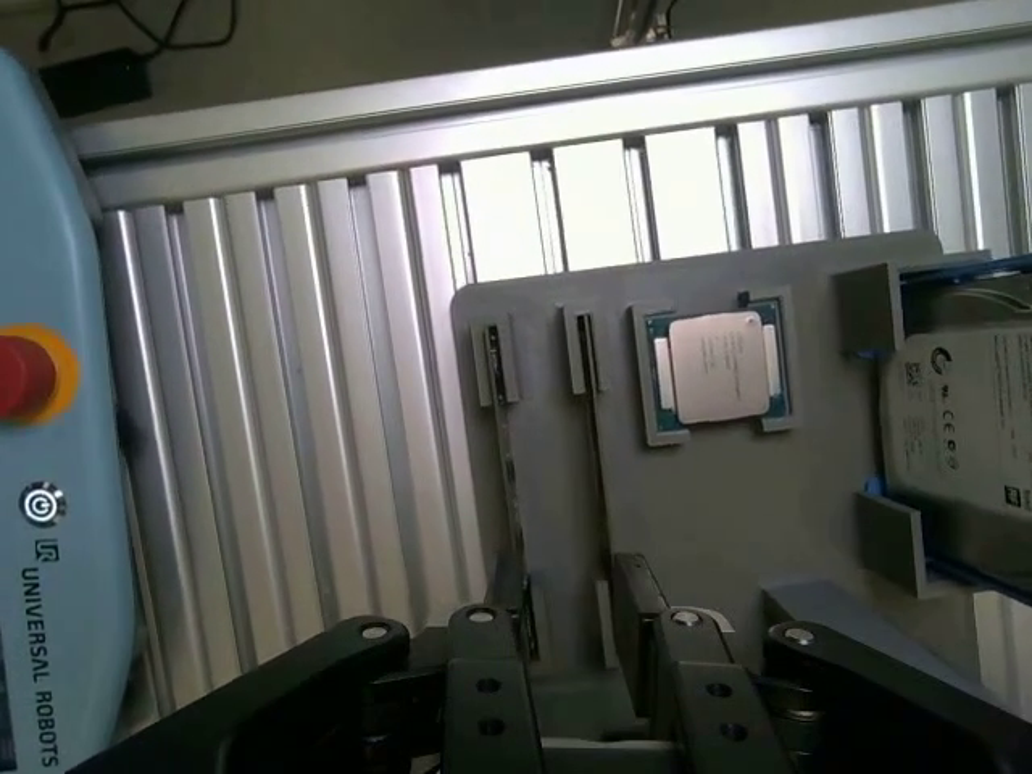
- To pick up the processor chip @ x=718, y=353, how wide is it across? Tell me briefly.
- It measures about 3.8 cm.
